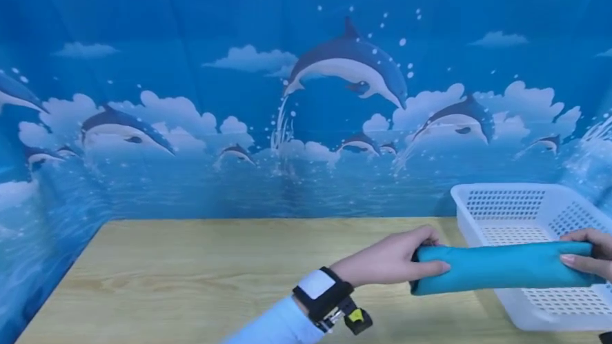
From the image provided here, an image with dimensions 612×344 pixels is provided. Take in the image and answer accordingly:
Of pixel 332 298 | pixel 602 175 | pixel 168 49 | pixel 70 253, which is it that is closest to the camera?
pixel 332 298

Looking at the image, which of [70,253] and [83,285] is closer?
[83,285]

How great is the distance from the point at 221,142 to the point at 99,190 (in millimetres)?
307

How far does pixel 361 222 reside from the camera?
729 millimetres

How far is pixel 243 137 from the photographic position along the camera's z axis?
0.588m

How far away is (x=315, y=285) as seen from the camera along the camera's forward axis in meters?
0.355

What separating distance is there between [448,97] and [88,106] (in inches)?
22.82

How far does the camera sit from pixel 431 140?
609 millimetres

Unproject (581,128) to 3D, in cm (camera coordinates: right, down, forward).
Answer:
(51.0, -8.8, 61.5)

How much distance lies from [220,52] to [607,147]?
27.48 inches

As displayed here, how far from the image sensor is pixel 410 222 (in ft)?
2.423

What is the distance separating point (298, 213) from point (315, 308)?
39.7 cm

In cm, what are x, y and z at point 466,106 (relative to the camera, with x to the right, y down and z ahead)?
(27.1, -12.1, 56.8)

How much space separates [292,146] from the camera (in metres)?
0.609

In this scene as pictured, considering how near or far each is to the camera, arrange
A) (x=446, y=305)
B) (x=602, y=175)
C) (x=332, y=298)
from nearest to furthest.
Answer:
1. (x=332, y=298)
2. (x=446, y=305)
3. (x=602, y=175)

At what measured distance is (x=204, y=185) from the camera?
26.31 inches

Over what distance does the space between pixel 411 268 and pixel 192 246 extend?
0.472m

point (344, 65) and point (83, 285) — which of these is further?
point (83, 285)

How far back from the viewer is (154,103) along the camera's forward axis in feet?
1.774

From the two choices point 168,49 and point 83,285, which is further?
point 83,285

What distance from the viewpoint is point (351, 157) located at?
617 millimetres

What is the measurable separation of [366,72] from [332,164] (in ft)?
0.634

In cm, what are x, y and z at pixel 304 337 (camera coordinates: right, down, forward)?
(-0.2, 19.9, 33.9)
